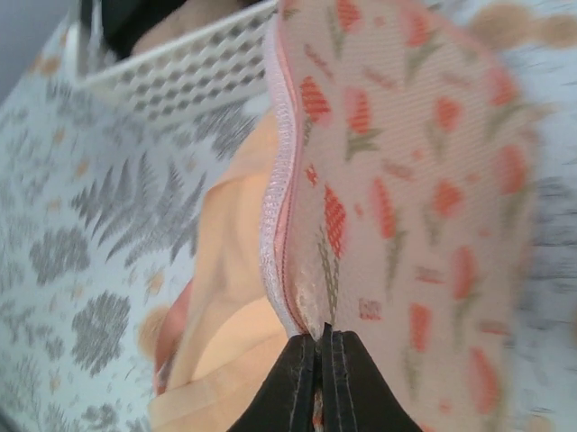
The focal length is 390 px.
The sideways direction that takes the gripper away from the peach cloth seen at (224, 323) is right.
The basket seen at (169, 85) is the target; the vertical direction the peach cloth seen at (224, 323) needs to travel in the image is up.
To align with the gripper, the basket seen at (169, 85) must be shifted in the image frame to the right.
